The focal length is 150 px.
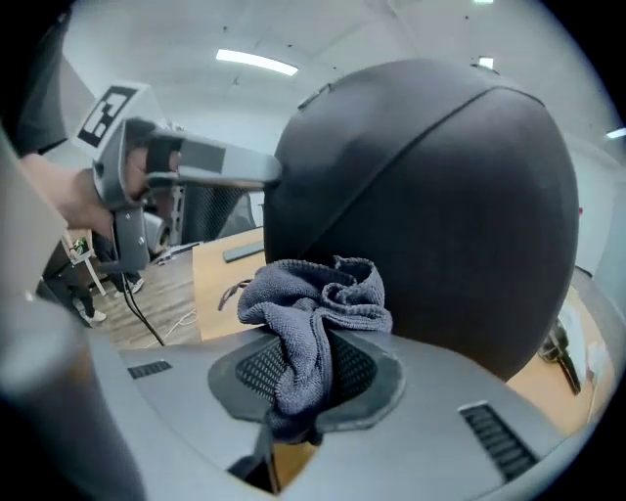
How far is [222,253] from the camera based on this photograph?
43.4 cm

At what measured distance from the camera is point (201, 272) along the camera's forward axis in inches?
13.95

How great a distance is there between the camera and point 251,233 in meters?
0.617

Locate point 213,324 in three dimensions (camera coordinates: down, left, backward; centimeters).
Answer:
(14.7, 18.7, -23.8)

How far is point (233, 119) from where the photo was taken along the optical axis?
231.2 cm

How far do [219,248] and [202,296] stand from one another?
0.792 feet

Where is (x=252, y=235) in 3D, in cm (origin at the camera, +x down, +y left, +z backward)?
(-5.4, 24.0, -59.1)

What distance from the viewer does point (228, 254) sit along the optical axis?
16.48 inches

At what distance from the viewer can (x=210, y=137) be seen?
2.186m

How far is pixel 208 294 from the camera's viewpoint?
0.295 m

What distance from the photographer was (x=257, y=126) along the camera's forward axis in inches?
105.27

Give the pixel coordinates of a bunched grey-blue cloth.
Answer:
(315, 298)
